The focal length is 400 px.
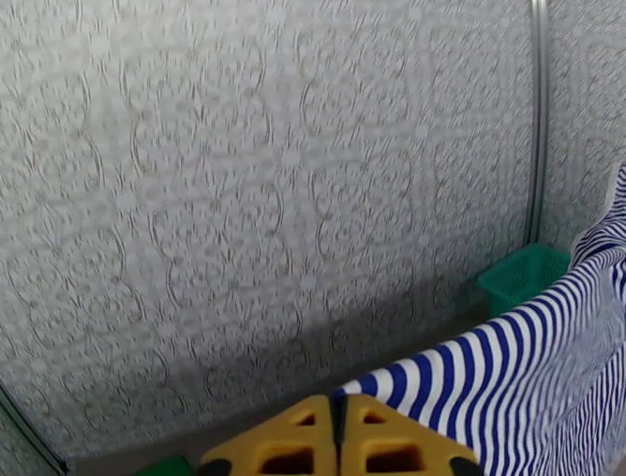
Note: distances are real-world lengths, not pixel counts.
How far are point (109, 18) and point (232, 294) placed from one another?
43.4 cm

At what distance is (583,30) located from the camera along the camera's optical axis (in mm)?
628

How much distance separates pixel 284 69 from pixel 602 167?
0.73m

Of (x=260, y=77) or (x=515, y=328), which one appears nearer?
(x=515, y=328)

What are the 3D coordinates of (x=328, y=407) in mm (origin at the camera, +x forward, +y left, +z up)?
(83, -3, -38)

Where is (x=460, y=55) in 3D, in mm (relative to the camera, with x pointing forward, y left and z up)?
(650, -279, 345)

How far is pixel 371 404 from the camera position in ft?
0.27

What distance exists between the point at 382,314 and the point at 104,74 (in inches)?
25.11

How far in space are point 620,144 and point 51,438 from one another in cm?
128.2

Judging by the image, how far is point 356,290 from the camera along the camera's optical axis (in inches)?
27.72

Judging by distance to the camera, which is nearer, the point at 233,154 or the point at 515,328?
the point at 515,328

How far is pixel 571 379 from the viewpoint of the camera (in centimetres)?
14.8

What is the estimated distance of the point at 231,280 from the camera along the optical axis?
579mm

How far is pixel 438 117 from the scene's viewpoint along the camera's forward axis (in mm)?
669

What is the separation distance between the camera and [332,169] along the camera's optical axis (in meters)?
0.60

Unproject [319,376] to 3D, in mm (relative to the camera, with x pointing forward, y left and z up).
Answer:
(731, -11, -267)

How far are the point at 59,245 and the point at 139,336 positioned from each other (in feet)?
0.60

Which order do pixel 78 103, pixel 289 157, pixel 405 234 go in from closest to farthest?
pixel 78 103
pixel 289 157
pixel 405 234

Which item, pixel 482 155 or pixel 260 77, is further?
pixel 482 155

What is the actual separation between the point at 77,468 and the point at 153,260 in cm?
44.9

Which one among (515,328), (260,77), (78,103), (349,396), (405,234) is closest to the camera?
(349,396)

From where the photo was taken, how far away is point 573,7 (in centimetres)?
62.3

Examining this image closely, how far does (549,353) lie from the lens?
13.2cm
